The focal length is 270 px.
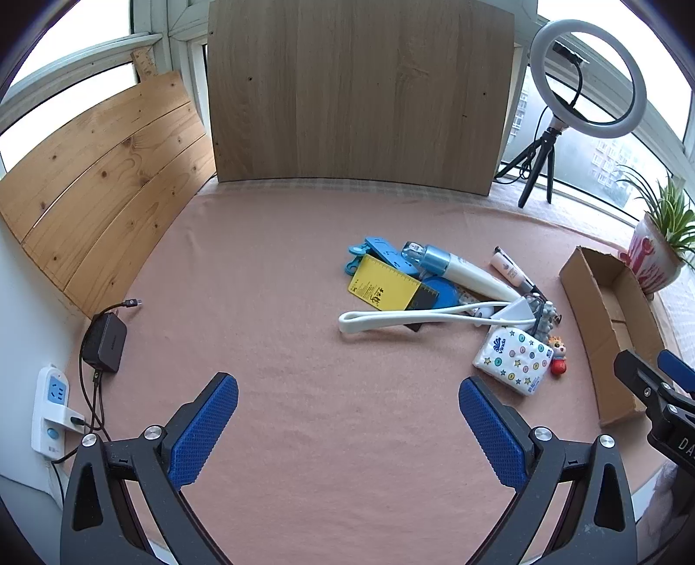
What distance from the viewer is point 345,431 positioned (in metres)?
0.212

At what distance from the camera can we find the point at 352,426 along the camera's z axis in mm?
215

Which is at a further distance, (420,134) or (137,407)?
(420,134)

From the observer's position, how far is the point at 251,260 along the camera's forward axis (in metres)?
0.330

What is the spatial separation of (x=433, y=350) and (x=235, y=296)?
0.753ft

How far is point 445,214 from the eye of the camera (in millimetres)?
403

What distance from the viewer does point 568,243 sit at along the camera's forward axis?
392 mm

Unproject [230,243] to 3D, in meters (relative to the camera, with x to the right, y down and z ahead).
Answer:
(-0.170, -0.076, 0.351)

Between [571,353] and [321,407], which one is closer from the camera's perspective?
[321,407]

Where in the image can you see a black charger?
[107,341]

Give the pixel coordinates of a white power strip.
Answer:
(50,409)

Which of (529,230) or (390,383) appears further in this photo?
(529,230)

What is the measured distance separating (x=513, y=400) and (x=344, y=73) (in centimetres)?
52.1

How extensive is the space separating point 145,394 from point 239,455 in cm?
13.0

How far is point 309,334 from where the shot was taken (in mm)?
270

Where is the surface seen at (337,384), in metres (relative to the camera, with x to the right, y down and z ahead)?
(-0.011, 0.082, 0.239)

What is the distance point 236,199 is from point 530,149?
60.3cm

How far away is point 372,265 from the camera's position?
30.7cm

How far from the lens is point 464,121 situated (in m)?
0.370
